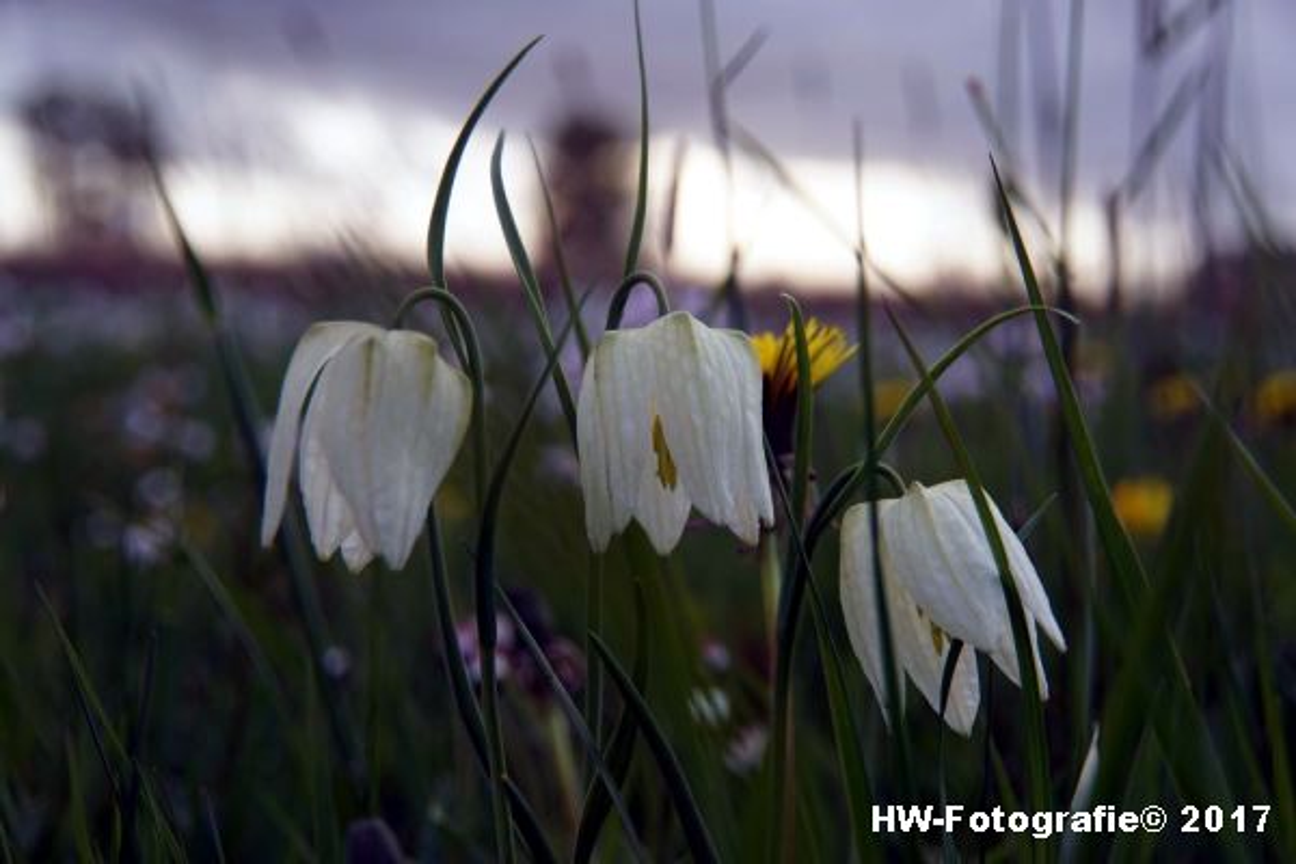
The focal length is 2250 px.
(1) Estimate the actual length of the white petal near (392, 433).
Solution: 35 mm
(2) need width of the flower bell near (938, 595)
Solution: 30 mm
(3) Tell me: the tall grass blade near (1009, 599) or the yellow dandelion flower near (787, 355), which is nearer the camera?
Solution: The tall grass blade
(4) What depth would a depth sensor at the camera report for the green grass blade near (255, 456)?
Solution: 423 mm
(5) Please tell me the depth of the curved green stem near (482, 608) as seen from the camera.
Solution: 324 mm
